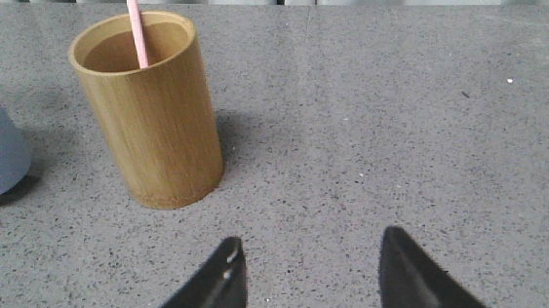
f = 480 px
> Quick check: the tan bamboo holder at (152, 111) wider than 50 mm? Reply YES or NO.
YES.
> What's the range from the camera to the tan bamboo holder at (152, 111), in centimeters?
Approximately 30.8 cm.
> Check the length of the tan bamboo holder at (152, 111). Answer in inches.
Best guess, 5.8 in.
